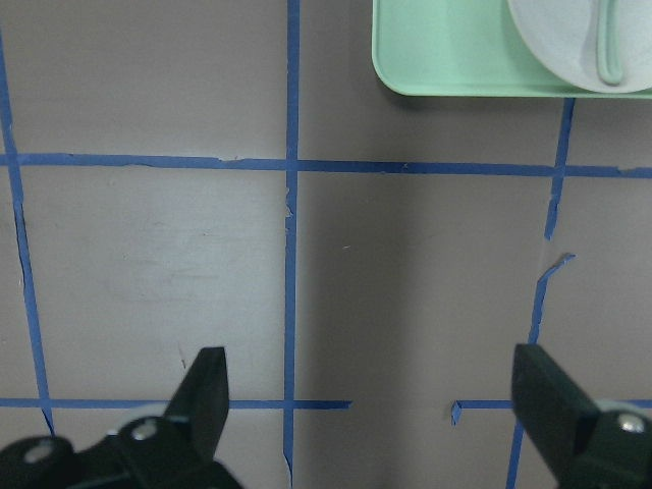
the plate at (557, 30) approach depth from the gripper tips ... 27.4 cm
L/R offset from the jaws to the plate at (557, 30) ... right by 16.6 cm
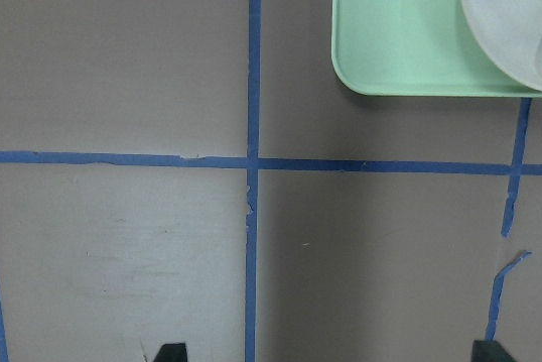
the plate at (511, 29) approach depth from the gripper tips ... 27.6 cm
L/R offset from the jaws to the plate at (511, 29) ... right by 16.3 cm
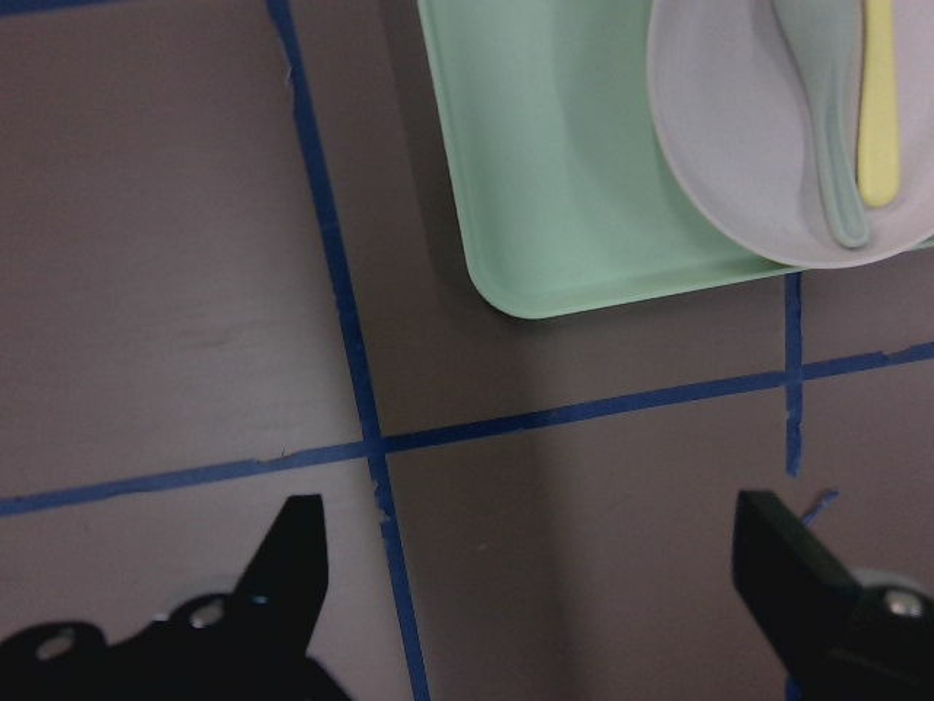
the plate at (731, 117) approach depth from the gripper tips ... 21.1 cm
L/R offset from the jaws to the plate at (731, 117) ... right by 11.0 cm
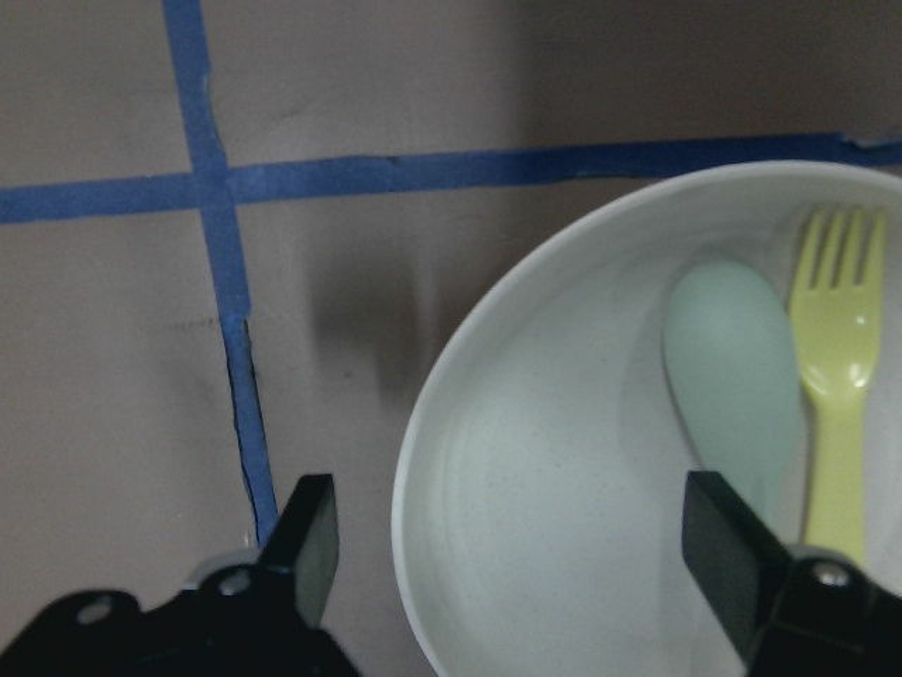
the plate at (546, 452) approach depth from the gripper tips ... 4.8 cm
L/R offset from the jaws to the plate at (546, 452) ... right by 1.4 cm
